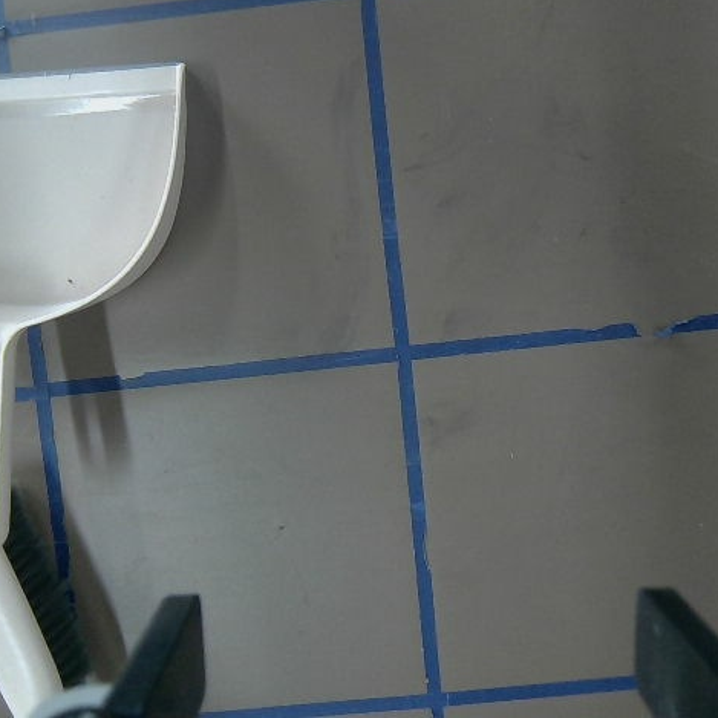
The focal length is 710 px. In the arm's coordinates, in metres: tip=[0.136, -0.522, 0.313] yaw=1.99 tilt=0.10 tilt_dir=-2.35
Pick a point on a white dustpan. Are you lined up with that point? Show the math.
White dustpan: at (25, 193)
Where the gripper would land: (400, 435)
Offset right in the picture ~ -0.242 m
Offset up in the picture ~ 0.164 m
Picture right, in the arm's axes = (cos(yaw), sin(yaw)) = (cos(1.99), sin(1.99)) = (-0.407, 0.913)
Picture up, in the arm's axes = (-sin(yaw), cos(yaw)) = (-0.913, -0.407)
Move = offset right * picture right + offset up * picture up = -0.242 * (-0.407, 0.913) + 0.164 * (-0.913, -0.407) = (-0.051, -0.288) m
New position = tip + move = (0.136, -0.522) + (-0.051, -0.288) = (0.085, -0.810) m
Length of the move = sqrt((-0.051)**2 + (-0.288)**2) = 0.292 m
Lined up (within 0.02 m)? 0.292 >= 0.02, so no
